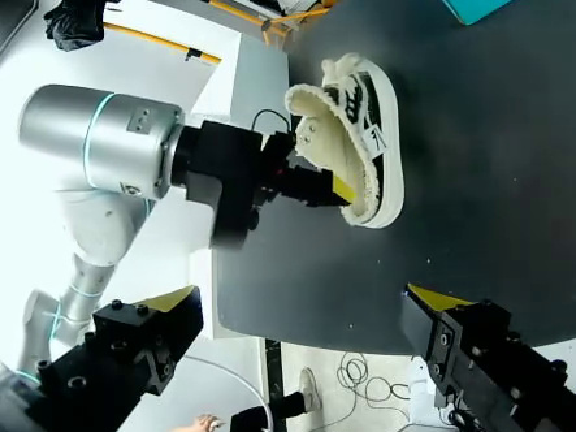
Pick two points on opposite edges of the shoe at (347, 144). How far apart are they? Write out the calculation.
Physical size ≈ 12.8 cm
Edge pixels: (300, 155), (398, 133)
Size in pixels = √((398 − 300)² + (155 − 133)²) = 100 px
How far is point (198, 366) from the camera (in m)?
1.364
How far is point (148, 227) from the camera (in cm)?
139.0
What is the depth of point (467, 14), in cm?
24.7
